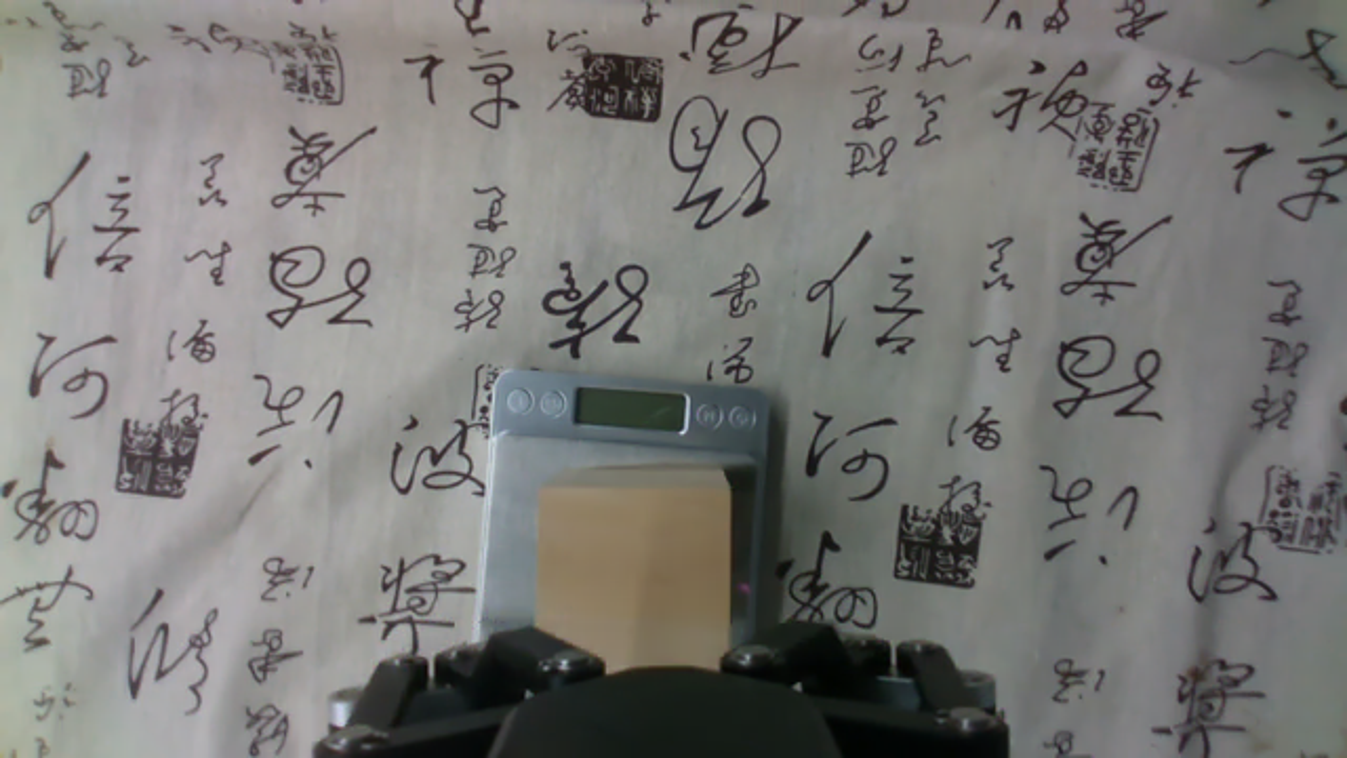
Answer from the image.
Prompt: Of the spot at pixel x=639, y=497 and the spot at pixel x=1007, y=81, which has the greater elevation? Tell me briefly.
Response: The one that's higher is the spot at pixel x=639, y=497.

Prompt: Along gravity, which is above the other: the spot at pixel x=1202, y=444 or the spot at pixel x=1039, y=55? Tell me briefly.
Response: The one that's higher is the spot at pixel x=1039, y=55.

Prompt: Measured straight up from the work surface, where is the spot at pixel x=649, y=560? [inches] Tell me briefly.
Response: Measured up from the work surface, the spot at pixel x=649, y=560 is at 2.9 inches.

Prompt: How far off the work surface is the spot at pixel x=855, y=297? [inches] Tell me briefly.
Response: Measured up from the work surface, the spot at pixel x=855, y=297 is at 0.0 inches.

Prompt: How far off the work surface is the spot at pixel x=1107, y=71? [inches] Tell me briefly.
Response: Relative to the work surface, the height of the spot at pixel x=1107, y=71 is 0.8 inches.

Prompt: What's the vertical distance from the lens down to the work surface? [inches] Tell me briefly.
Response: The camera is 14.5 inches above the work surface.

